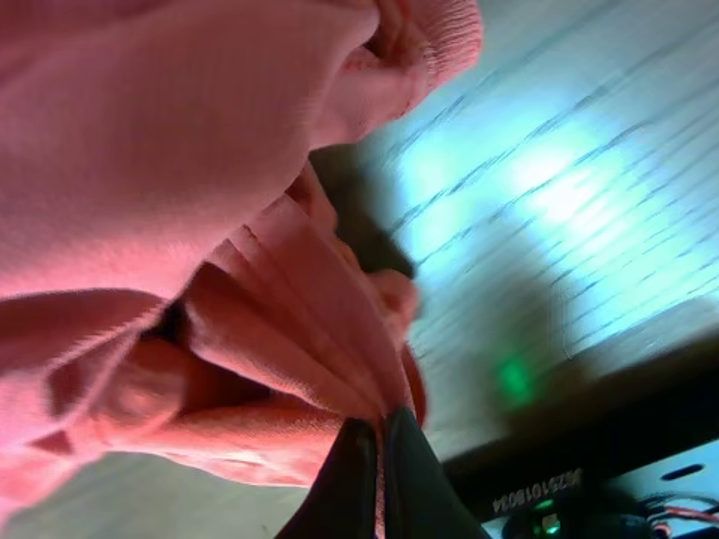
Operator: I want to know how far the spot at pixel (x=481, y=466) is from the camera.
Options: 23.7 centimetres | 34.0 centimetres
Robot: 23.7 centimetres
Operator: I want to know how far the spot at pixel (x=285, y=151) is from the camera.
Options: 10.7 centimetres | 35.5 centimetres | 19.4 centimetres
Robot: 10.7 centimetres
Operator: I want to know how far the spot at pixel (x=444, y=33) is from the camera.
Options: 3.0 centimetres | 1.6 centimetres | 11.4 centimetres | 5.9 centimetres
Robot: 11.4 centimetres
